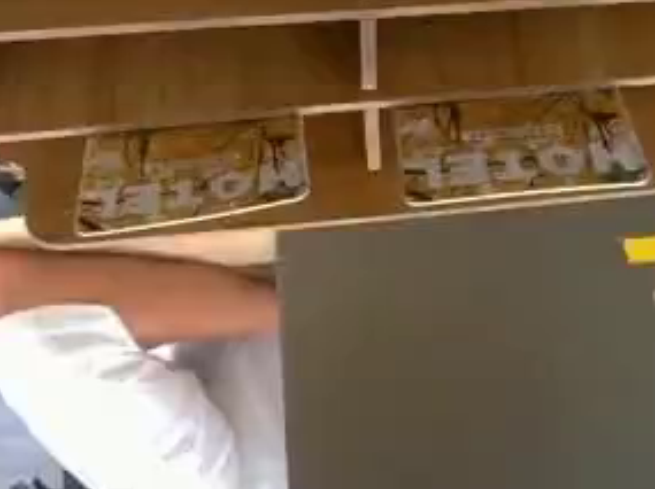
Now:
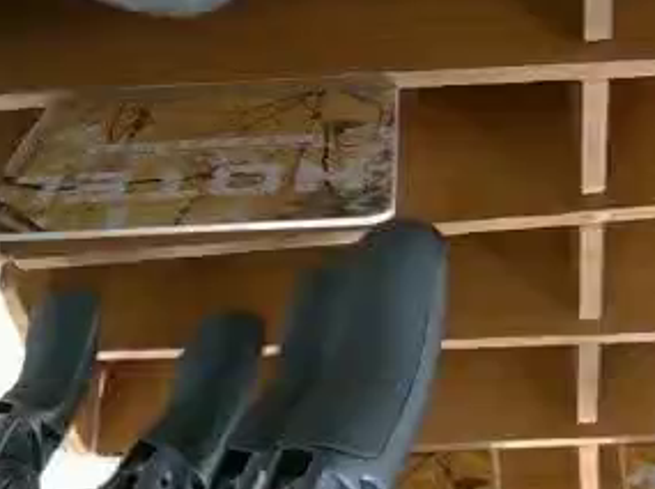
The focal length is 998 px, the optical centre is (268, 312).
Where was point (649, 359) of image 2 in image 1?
[415, 41]
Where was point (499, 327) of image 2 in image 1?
[300, 5]
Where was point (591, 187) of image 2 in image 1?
out of view
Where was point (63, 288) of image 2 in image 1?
out of view
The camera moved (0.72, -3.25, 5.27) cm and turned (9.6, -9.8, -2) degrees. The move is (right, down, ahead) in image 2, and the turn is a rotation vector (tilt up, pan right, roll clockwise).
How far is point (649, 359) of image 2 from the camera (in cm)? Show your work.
In image 1: (415, 41)
Lens distortion: small
Corrected for the turn = (415, 41) rotated by (-9.6, 9.8, 2) degrees = (595, 216)
Shift in y = 216 − 359 = -143 px
Pixels from centre = 216 − 312 = -96 px
Depth = (focal length × move down − pixels from centre × move ahead) / shift = (998 × (-3.25) − (-96) × 5.27) / (-143) = (-3243.5 − (-505.92)) / (-143) = -2737.58 / (-143) = 19.1 cm
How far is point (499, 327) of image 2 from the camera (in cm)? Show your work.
In image 1: (300, 5)
Lens distortion: small
Corrected for the turn = (300, 5) rotated by (-9.6, 9.8, 2) degrees = (477, 181)
Shift in y = 181 − 327 = -146 px
Pixels from centre = 181 − 312 = -131 px
Depth = (focal length × move down − pixels from centre × move ahead) / shift = (998 × (-3.25) − (-131) × 5.27) / (-146) = (-3243.5 − (-690.37)) / (-146) = -2553.13 / (-146) = 17.5 cm
